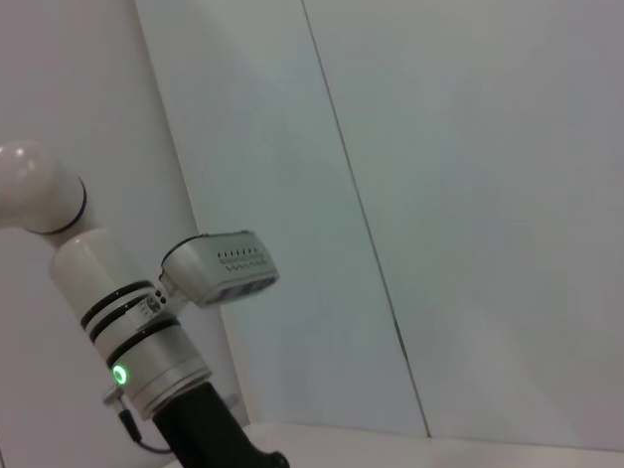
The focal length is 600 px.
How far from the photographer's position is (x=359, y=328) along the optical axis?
0.83 meters

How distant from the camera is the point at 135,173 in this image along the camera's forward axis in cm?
104.2

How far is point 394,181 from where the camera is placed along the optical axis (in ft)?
2.41

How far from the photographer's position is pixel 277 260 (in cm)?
94.5

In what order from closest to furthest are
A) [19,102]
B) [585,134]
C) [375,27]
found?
[585,134], [375,27], [19,102]

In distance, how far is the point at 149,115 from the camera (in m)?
1.08

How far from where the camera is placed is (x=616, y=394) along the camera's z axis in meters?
0.57

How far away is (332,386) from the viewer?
89.8cm

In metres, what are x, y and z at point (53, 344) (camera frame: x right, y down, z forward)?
(-0.380, 0.162, 0.896)

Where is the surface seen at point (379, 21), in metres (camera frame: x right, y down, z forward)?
(0.079, -0.250, 0.712)

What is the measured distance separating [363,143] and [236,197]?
306 mm

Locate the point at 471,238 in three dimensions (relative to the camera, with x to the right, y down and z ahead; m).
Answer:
(0.176, 0.006, 0.665)

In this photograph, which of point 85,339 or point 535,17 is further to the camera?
point 85,339

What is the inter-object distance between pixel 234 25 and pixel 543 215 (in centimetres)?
56.2

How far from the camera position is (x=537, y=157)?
1.939ft

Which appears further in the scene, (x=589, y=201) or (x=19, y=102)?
(x=19, y=102)

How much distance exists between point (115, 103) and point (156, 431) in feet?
1.82

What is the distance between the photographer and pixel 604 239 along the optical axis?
0.56 meters

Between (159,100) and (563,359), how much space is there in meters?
0.82

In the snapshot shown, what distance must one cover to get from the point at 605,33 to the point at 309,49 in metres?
0.39

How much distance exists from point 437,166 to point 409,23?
0.16 m

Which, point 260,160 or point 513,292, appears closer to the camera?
point 513,292

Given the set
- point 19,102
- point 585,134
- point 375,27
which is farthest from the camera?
point 19,102
